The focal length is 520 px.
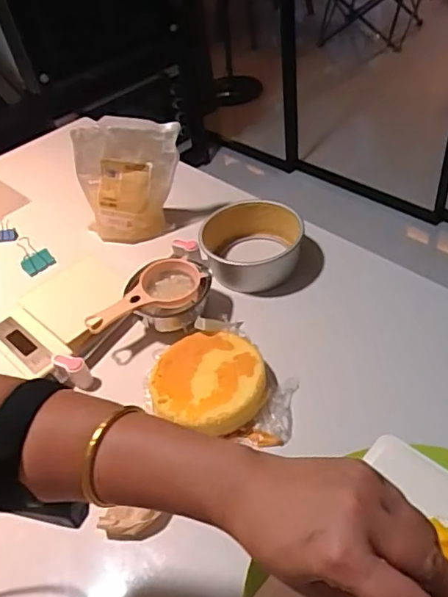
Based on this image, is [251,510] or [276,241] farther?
[276,241]

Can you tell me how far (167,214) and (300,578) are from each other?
0.83 metres

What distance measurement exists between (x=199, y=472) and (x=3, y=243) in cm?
84.1

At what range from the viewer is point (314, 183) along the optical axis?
2.43m

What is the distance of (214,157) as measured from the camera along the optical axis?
2.58 m

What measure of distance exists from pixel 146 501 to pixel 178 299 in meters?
0.45

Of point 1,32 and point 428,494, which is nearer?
point 428,494

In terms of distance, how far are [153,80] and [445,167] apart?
48.28 inches

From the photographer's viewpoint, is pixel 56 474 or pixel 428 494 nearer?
pixel 56 474

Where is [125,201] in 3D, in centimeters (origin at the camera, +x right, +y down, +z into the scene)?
(-17.3, -17.1, 93.1)

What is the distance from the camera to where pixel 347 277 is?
2.553ft

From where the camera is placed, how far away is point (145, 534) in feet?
1.85

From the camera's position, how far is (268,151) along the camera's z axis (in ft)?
8.02

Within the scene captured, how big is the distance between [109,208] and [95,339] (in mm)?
286

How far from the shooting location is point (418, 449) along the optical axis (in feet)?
1.55

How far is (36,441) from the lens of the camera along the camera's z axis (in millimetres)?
326

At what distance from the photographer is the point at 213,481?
0.982 feet

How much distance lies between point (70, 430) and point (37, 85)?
1771mm

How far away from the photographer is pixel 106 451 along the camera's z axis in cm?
32.0

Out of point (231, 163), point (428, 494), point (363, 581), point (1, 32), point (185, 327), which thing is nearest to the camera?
point (363, 581)

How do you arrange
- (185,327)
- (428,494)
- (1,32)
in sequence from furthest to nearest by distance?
(1,32) → (185,327) → (428,494)

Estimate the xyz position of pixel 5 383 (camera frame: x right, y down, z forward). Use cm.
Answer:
(-14.2, 5.6, 34.9)

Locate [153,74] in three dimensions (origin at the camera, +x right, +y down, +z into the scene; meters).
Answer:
(-0.286, -0.912, 2.144)
